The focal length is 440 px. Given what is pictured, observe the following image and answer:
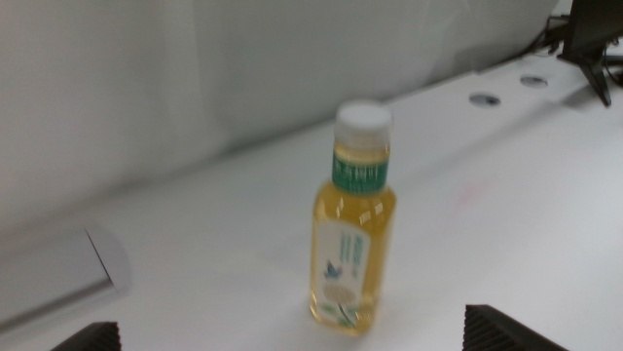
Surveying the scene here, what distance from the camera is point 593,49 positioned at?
79.4cm

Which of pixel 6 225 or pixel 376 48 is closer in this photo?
pixel 6 225

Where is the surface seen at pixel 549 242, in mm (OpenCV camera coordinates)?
(228, 63, 432)

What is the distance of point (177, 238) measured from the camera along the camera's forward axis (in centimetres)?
45.0

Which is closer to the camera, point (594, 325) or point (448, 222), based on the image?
point (594, 325)

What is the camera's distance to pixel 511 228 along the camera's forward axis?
44.8 centimetres

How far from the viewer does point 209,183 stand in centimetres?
50.9

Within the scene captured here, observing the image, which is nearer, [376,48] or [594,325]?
[594,325]

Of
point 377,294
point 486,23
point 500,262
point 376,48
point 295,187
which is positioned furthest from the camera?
point 486,23

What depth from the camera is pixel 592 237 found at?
0.436 m

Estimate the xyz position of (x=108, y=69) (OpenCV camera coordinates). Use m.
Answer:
(-0.206, -0.107, 0.439)

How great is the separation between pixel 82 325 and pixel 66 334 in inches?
0.52

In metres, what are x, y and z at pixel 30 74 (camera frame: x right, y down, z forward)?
(-0.256, -0.093, 0.397)

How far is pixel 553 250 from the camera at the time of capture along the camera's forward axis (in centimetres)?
42.5

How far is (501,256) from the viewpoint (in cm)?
42.0

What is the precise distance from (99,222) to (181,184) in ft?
0.306

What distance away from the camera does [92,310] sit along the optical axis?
387 mm

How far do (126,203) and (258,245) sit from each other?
0.542ft

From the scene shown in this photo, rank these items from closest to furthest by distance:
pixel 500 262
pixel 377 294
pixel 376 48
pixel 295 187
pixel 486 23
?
pixel 377 294 → pixel 500 262 → pixel 295 187 → pixel 376 48 → pixel 486 23

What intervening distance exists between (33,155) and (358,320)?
35.2cm

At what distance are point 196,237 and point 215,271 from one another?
5.1 cm

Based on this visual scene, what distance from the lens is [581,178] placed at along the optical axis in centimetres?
51.3

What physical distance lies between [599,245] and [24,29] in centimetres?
55.8
